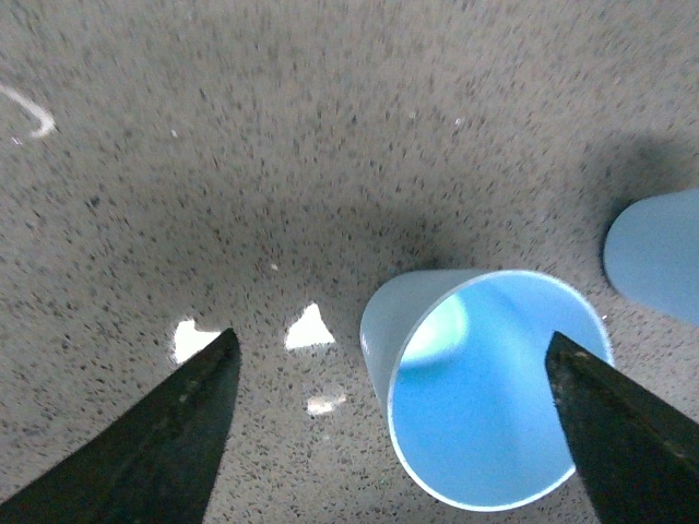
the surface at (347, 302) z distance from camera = 20.5 cm
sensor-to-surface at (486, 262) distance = 21.9 cm
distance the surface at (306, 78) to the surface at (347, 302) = 10.3 cm
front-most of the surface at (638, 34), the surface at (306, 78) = The surface at (306, 78)
